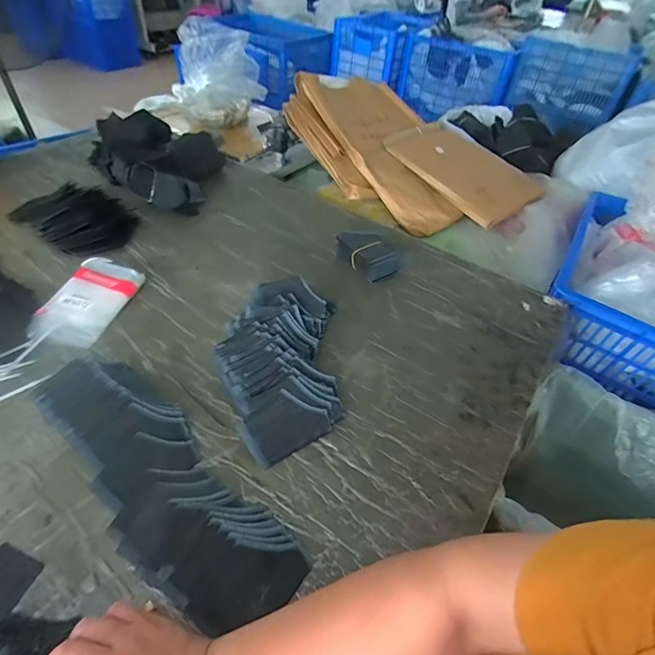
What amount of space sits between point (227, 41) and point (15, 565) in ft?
3.887

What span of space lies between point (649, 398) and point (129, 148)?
46.91 inches

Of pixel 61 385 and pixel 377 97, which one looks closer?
pixel 61 385

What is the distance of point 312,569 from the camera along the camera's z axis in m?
0.408

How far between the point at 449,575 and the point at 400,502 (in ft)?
0.549

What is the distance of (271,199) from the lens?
86.9 cm

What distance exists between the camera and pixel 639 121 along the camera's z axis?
3.092 ft

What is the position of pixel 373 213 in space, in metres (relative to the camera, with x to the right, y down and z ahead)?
(0.106, -0.262, 0.907)

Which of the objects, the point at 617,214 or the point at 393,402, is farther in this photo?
the point at 617,214

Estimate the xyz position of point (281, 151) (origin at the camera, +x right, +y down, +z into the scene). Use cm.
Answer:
(-11.2, -43.2, 97.1)

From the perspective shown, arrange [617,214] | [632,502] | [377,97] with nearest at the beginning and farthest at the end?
[632,502] → [617,214] → [377,97]

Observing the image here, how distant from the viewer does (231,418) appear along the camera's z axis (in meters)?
0.521

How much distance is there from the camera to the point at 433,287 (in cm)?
71.8

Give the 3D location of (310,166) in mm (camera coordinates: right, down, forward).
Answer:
(-43, -415, 1021)

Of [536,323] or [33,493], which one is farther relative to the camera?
[536,323]

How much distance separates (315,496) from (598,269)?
735 mm

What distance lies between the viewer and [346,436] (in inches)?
20.22

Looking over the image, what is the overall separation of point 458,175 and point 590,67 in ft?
4.995

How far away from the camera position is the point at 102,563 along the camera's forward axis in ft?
1.316

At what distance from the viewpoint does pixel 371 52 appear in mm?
2349

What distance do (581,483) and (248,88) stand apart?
50.71 inches

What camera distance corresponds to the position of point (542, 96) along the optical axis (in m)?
2.132

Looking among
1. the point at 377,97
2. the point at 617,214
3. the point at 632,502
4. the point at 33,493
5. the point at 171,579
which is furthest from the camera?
the point at 377,97
